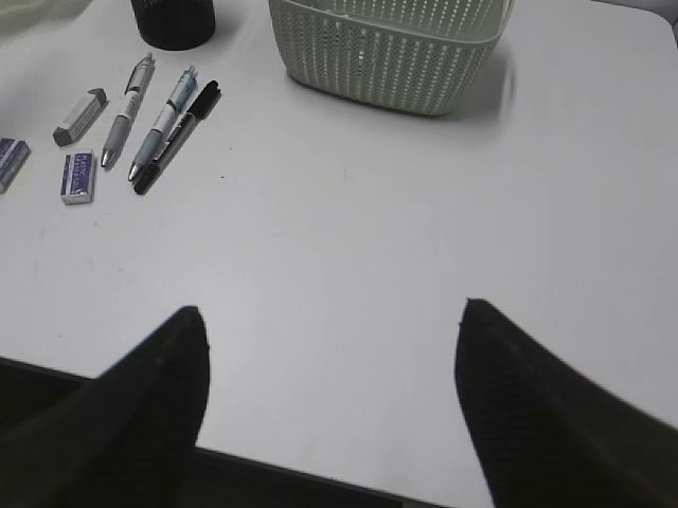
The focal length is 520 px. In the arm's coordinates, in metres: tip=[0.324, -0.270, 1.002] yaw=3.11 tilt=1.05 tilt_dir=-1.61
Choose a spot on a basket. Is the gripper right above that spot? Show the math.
Basket: at (392, 47)
Where the gripper would land: (324, 504)
Offset right in the picture ≈ 0.055 m
Offset up in the picture ≈ 0.319 m
Picture right, in the arm's axes = (cos(yaw), sin(yaw)) = (cos(3.11), sin(3.11)) = (-1.000, 0.032)
Picture up, in the arm's axes = (-sin(yaw), cos(yaw)) = (-0.032, -1.000)
Move = offset right × picture right + offset up × picture up = 0.055 × (-1.000, 0.032) + 0.319 × (-0.032, -1.000) = (-0.065, -0.317) m
New position = tip + move = (0.324, -0.270) + (-0.065, -0.317) = (0.259, -0.587) m
Length of the move = √((-0.065)² + (-0.317)²) = 0.324 m
Lined up (within 0.02 m)? 0.324 ≥ 0.02, so no
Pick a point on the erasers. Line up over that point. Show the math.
Erasers: at (79, 175)
Where the gripper would land: (324, 504)
Offset right in the picture ≈ -0.191 m
Offset up in the picture ≈ 0.233 m
Picture right, in the arm's axes = (cos(yaw), sin(yaw)) = (cos(3.11), sin(3.11)) = (-1.000, 0.032)
Picture up, in the arm's axes = (-sin(yaw), cos(yaw)) = (-0.032, -1.000)
Move = offset right × picture right + offset up × picture up = -0.191 × (-1.000, 0.032) + 0.233 × (-0.032, -1.000) = (0.184, -0.239) m
New position = tip + move = (0.324, -0.270) + (0.184, -0.239) = (0.508, -0.509) m
Length of the move = √(0.184² + (-0.239)²) = 0.302 m
Lined up to begin with (within 0.02 m)? 0.302 ≥ 0.02, so no
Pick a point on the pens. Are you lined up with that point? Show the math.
Pens: at (163, 122)
Where the gripper would land: (324, 504)
Offset right in the picture ≈ -0.138 m
Offset up in the picture ≈ 0.296 m
Picture right, in the arm's axes = (cos(yaw), sin(yaw)) = (cos(3.11), sin(3.11)) = (-1.000, 0.032)
Picture up, in the arm's axes = (-sin(yaw), cos(yaw)) = (-0.032, -1.000)
Move = offset right × picture right + offset up × picture up = -0.138 × (-1.000, 0.032) + 0.296 × (-0.032, -1.000) = (0.129, -0.300) m
New position = tip + move = (0.324, -0.270) + (0.129, -0.300) = (0.453, -0.570) m
Length of the move = √(0.129² + (-0.300)²) = 0.327 m
Lined up (within 0.02 m)? 0.327 ≥ 0.02, so no
